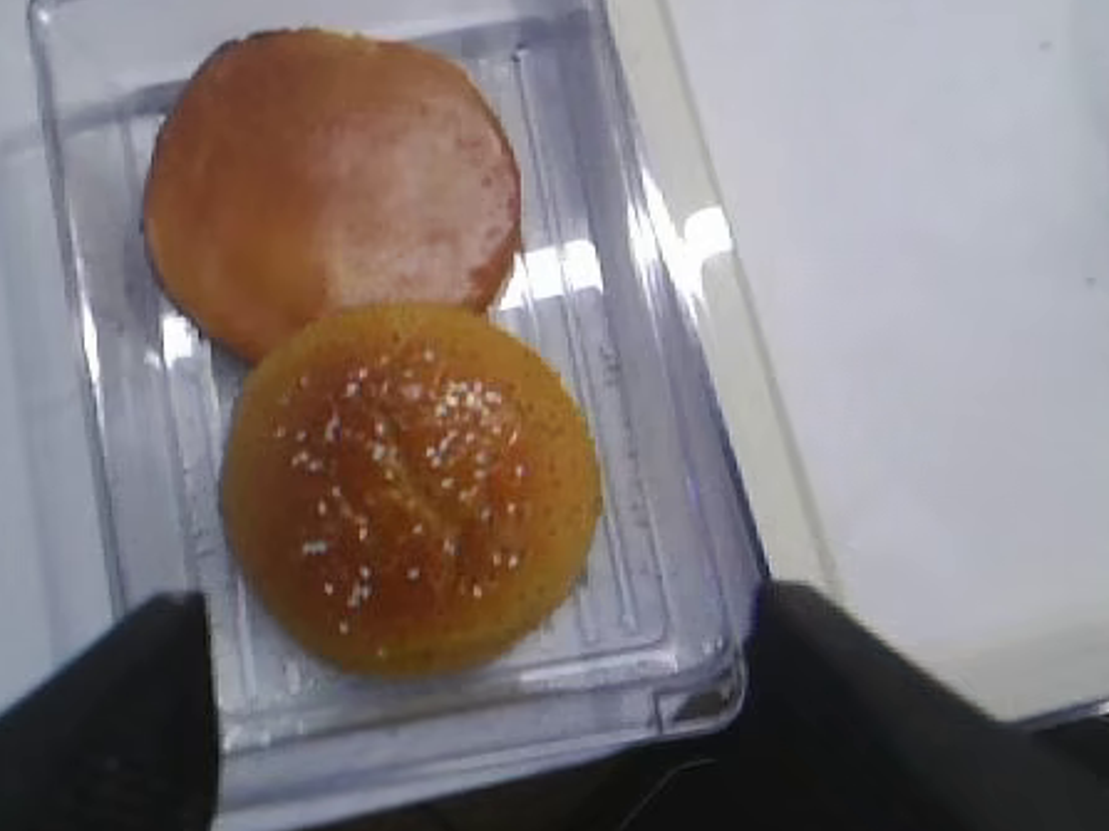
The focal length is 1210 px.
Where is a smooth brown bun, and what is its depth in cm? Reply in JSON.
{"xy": [328, 189], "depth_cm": 30.5}
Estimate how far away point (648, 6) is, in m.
0.326
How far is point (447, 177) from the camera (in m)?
0.304
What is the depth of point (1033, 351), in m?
0.312
